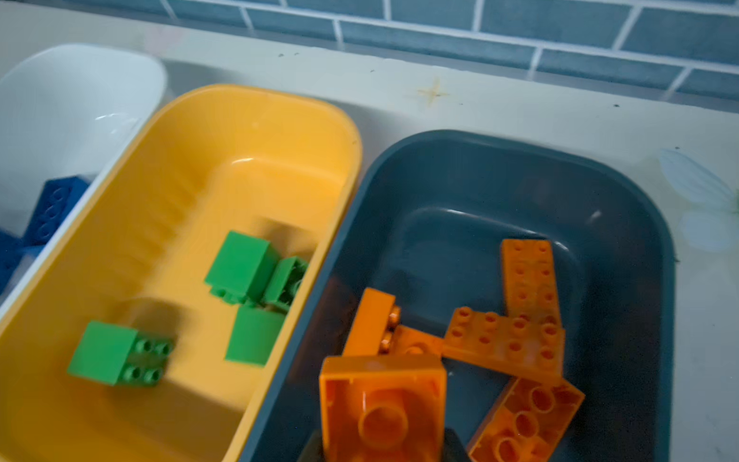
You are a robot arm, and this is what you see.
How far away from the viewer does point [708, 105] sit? 0.289 m
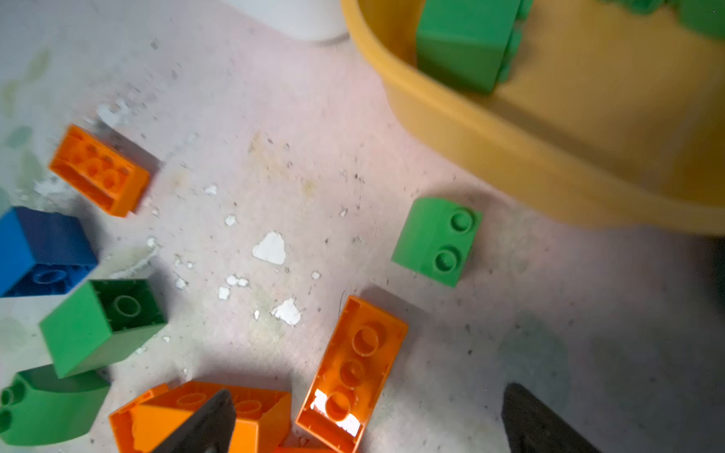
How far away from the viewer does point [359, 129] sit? 0.161 m
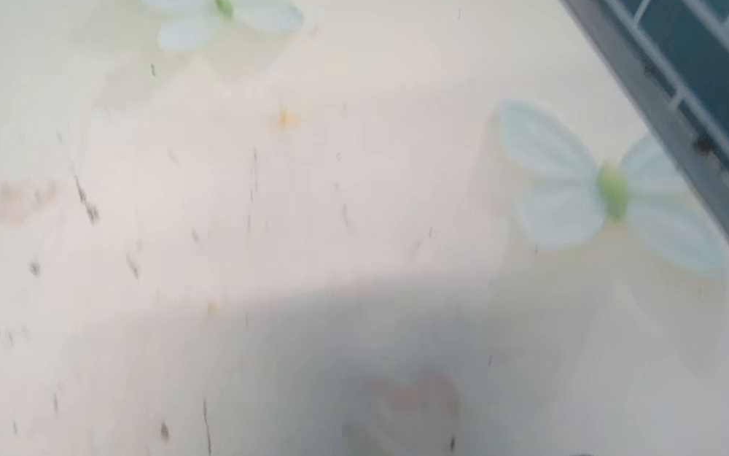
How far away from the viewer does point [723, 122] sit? 0.315 m
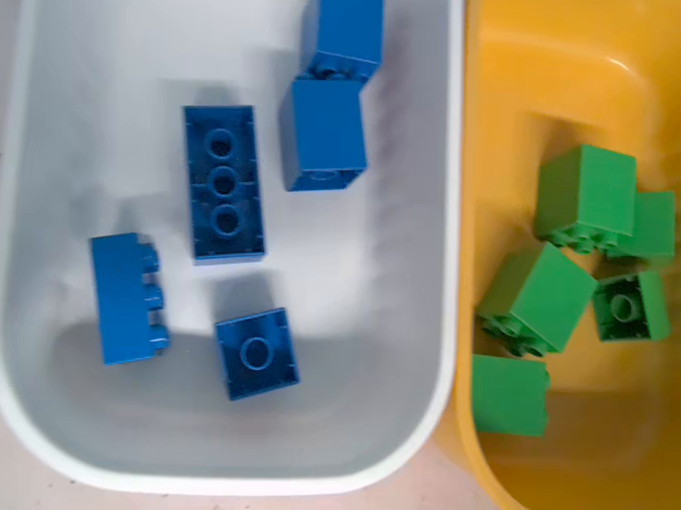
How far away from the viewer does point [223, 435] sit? 0.218 m
